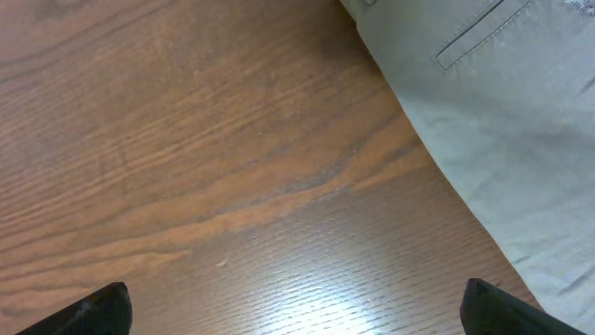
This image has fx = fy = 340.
**Question:** Robot, how far forward along the gripper's axis is the beige garment at (530, 176) from your fingertips? Give it in mm. A rough figure will do. Reply in plain English.
**Answer:** Around 121 mm forward.

**Question:** In the photo, does the beige garment at (530, 176) appear to the left of the hand? Reply YES or NO.
**Answer:** NO

